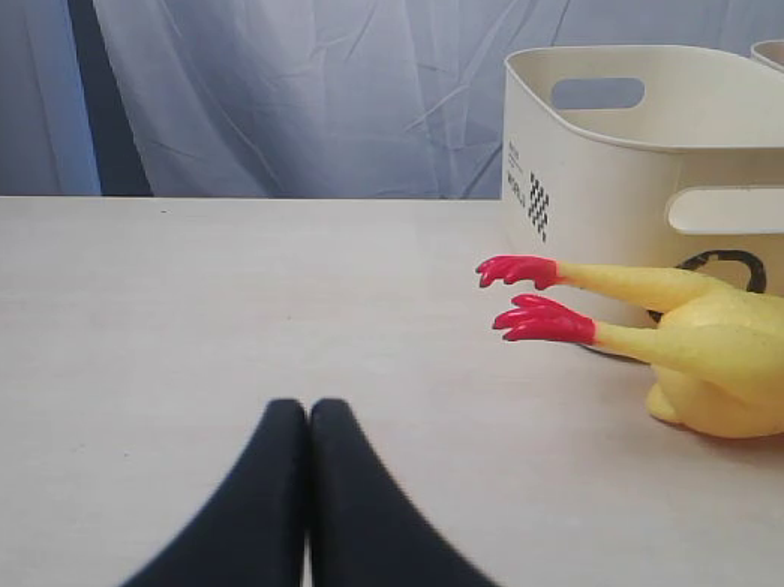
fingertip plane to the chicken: 212 mm
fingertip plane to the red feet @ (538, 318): 219 mm
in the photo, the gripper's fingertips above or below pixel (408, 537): above
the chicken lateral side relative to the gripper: right
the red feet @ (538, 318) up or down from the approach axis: down
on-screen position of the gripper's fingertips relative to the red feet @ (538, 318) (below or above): below
